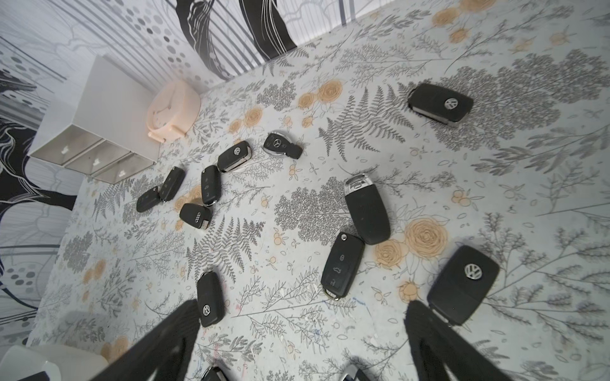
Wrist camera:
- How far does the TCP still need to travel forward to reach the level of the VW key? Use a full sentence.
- Along the gripper's pointing direction, the VW key lies ahead of the fingertips by 0.135 meters.
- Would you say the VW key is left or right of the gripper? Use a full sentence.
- To line up with the VW key, the gripper must shift left.
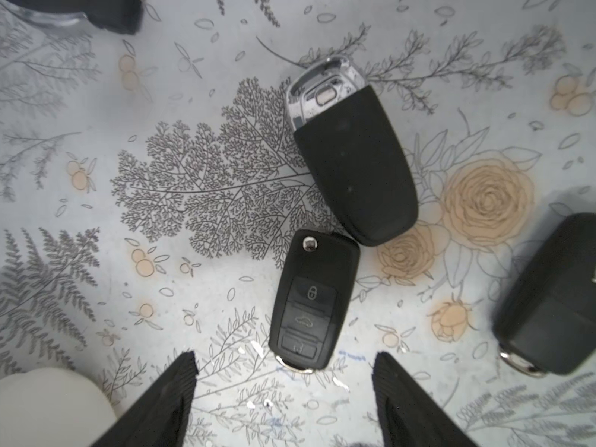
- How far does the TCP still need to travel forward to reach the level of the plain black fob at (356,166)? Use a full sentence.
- Along the gripper's pointing direction, the plain black fob at (356,166) lies ahead of the fingertips by 0.045 meters.
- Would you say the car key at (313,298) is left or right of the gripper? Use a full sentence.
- To line up with the car key at (313,298), the gripper must shift right.
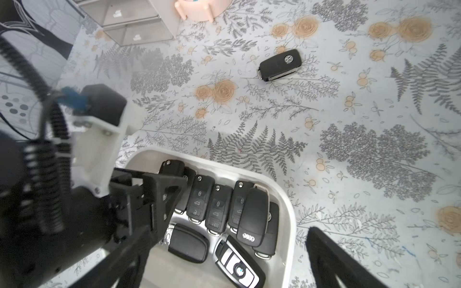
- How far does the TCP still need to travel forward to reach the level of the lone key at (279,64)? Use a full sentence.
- Along the gripper's pointing direction, the lone key at (279,64) lies ahead of the fingertips by 0.223 meters.
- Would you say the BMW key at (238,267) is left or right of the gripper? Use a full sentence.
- To line up with the BMW key at (238,267), the gripper must shift right.
